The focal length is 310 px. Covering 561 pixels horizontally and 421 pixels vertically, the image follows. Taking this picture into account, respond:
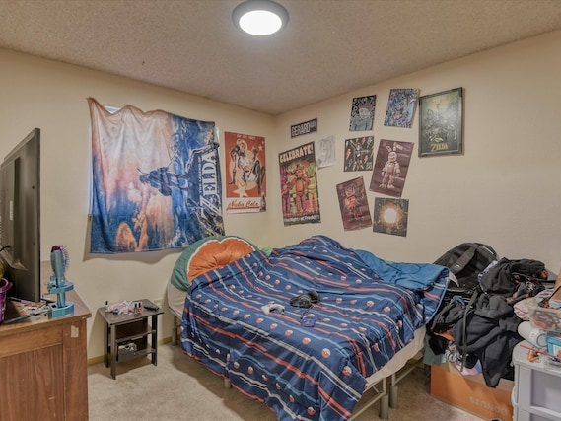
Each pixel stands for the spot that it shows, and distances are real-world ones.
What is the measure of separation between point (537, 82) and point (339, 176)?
1689mm

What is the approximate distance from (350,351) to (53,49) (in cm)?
285

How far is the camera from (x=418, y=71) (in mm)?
2777

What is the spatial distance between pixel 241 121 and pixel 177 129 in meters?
0.83

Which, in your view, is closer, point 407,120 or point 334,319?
point 334,319

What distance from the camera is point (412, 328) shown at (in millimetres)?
2056

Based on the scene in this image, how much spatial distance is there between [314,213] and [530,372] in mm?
2375

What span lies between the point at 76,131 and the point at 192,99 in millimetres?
1158

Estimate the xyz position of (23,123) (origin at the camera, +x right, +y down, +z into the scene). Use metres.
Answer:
(-1.95, -0.66, 2.31)

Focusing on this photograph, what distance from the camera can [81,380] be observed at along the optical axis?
3.96ft

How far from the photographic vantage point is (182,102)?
10.4ft

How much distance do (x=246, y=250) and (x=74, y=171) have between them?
1688 millimetres

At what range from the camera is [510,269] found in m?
2.17

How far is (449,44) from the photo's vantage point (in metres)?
2.34

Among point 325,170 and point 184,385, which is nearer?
point 184,385

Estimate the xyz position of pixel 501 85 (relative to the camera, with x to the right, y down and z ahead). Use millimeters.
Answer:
(1627, -925, 2394)

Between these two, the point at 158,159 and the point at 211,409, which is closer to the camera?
the point at 211,409

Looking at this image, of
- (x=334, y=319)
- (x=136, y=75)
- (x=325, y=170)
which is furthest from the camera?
(x=325, y=170)

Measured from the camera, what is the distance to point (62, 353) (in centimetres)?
117

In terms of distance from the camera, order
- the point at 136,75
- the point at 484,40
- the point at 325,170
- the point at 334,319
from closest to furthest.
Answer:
the point at 334,319, the point at 484,40, the point at 136,75, the point at 325,170

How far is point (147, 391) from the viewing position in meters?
2.23

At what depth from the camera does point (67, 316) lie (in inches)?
46.6

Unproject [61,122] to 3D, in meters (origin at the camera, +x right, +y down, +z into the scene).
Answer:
(-1.77, -0.71, 2.48)
